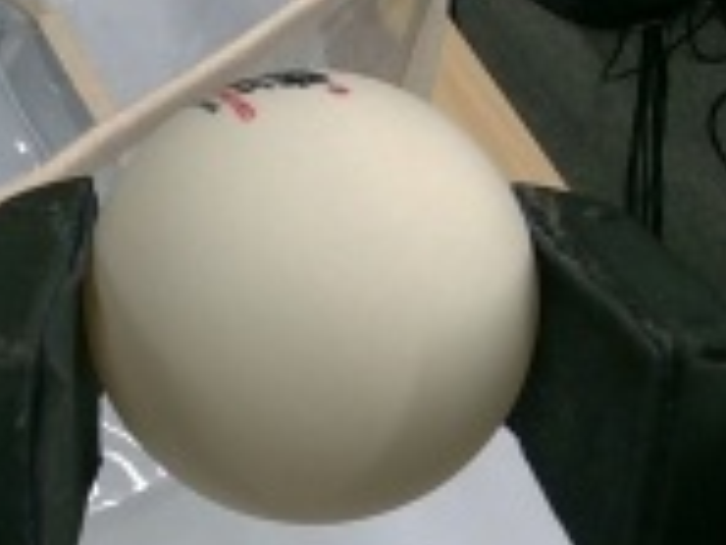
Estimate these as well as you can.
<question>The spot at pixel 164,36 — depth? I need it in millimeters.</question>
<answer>453 millimeters</answer>
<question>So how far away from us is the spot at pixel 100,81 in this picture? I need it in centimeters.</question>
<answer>41.9 centimeters</answer>
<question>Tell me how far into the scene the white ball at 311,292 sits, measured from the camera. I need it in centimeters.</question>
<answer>7.9 centimeters</answer>
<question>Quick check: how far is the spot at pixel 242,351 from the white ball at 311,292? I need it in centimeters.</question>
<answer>0.7 centimeters</answer>
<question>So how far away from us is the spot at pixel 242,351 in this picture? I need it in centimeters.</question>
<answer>7.8 centimeters</answer>
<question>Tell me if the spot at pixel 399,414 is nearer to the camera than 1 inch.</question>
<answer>no</answer>
